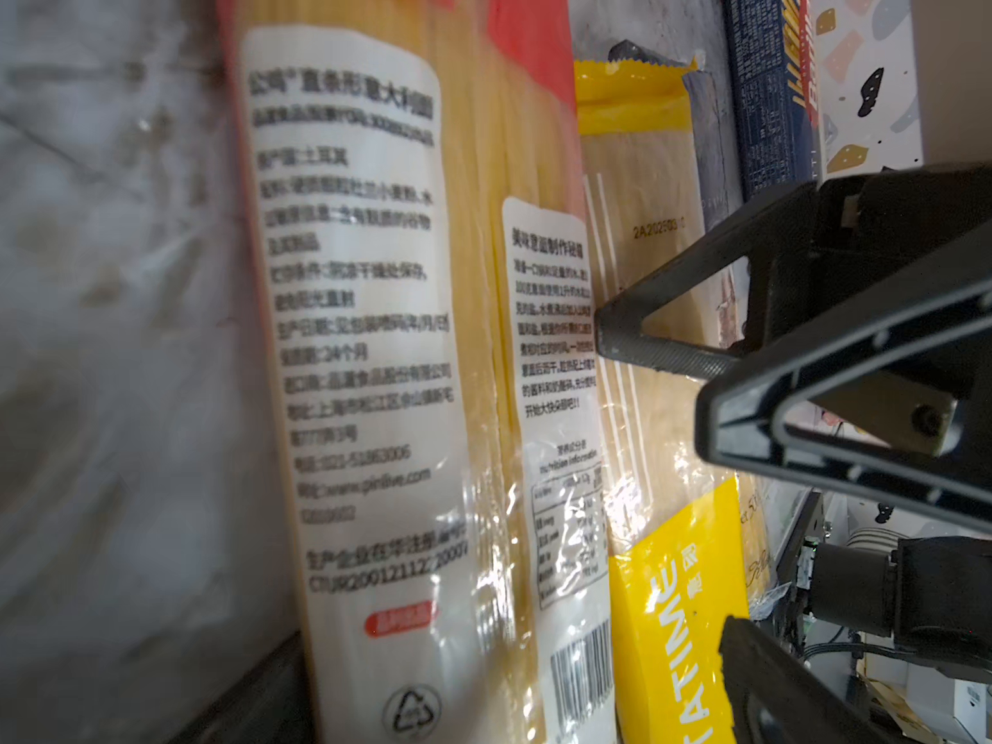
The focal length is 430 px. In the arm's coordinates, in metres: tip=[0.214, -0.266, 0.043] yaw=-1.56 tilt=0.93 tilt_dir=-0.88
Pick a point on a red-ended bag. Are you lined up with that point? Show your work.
Red-ended bag: at (381, 334)
Where the gripper would land if lowered straight down: (501, 647)
Gap right in the image ≈ -0.029 m
Gap up in the image ≈ 0.062 m
Image right, in the arm's axes = (cos(yaw), sin(yaw)) = (cos(-1.56), sin(-1.56)) = (0.011, -1.000)
Image up, in the arm's axes = (-sin(yaw), cos(yaw)) = (1.000, 0.011)
Move = gap right × image right + gap up × image up = -0.029 × (0.011, -1.000) + 0.062 × (1.000, 0.011) = (0.062, 0.030) m
Target = tip + move = (0.214, -0.266) + (0.062, 0.030) = (0.276, -0.236) m
Length of the move = √(0.062² + 0.030²) = 0.069 m
Lined up (within 0.02 m)? 0.069 ≥ 0.02, so no
